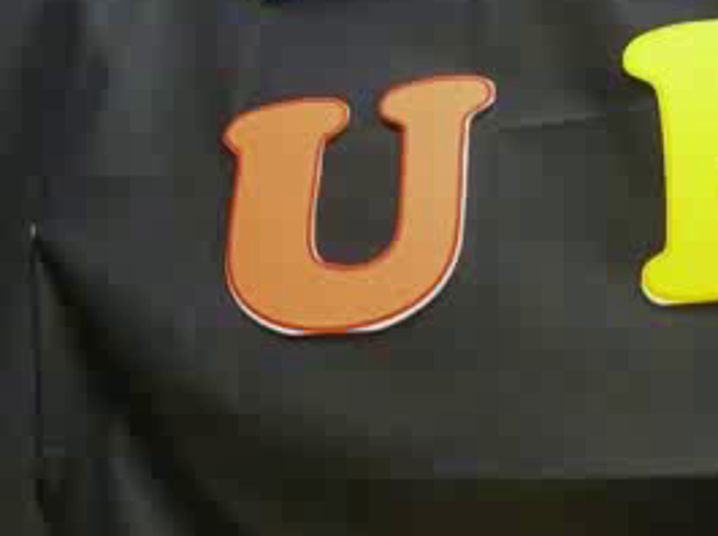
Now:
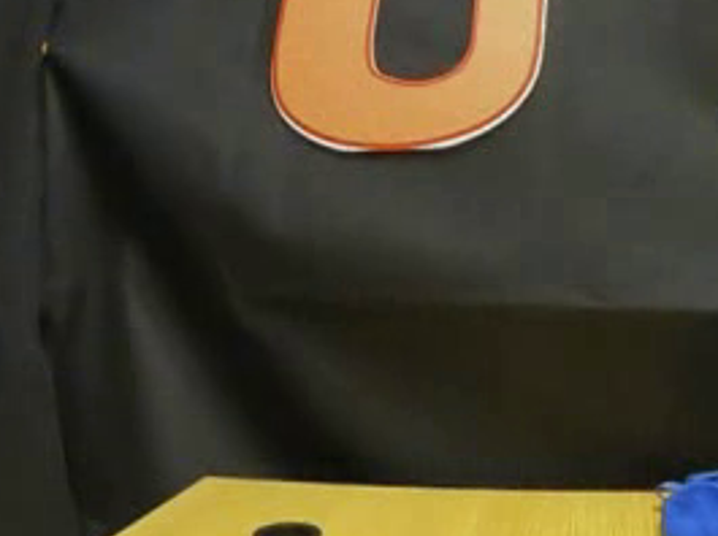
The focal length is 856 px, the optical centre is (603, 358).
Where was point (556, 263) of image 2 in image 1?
[482, 433]
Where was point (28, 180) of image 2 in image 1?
[23, 354]
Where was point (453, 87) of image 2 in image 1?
[386, 270]
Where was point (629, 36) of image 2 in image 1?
[544, 208]
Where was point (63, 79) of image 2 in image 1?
[50, 262]
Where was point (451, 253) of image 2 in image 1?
[388, 425]
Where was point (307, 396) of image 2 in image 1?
out of view
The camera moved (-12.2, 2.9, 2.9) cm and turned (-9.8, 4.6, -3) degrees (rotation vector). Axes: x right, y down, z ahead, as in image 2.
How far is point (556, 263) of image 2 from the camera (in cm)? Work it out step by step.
In image 1: (482, 433)
Lens distortion: too large to triangulate
Depth ≈ 67.7 cm
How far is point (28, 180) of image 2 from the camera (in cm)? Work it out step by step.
In image 1: (23, 354)
Lens distortion: too large to triangulate
Depth ≈ 66.0 cm
